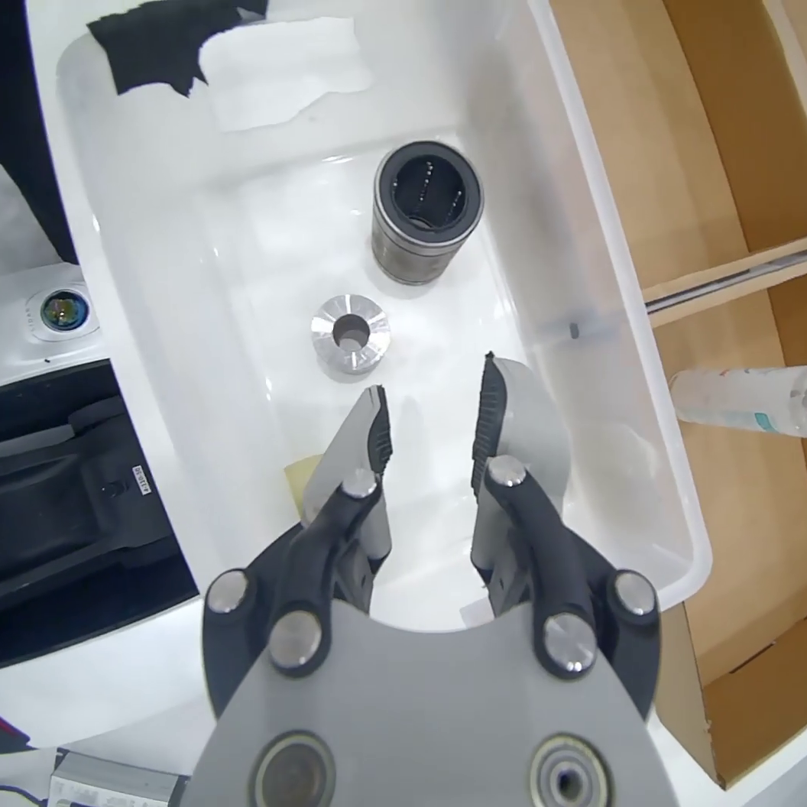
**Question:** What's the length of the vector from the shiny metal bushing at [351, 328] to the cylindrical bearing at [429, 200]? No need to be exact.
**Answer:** Around 3 inches.

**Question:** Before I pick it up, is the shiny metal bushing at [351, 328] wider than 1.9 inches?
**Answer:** No.

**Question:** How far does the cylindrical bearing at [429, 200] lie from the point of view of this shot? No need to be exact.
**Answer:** Around 8 inches.

